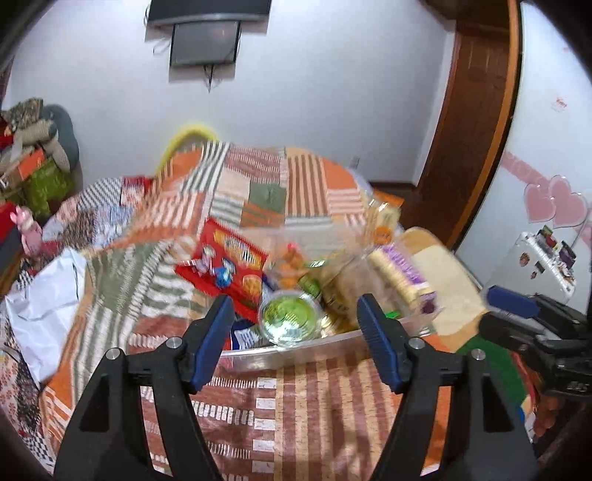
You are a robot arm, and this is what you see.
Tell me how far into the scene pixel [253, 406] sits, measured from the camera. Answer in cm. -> Maybe 18.3 centimeters.
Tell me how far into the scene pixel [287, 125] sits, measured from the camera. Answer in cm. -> Maybe 144.5 centimeters.
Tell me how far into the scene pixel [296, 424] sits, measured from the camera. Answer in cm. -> Maybe 16.8 centimeters.
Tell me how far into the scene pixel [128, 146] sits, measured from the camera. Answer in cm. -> Maybe 108.7 centimeters.
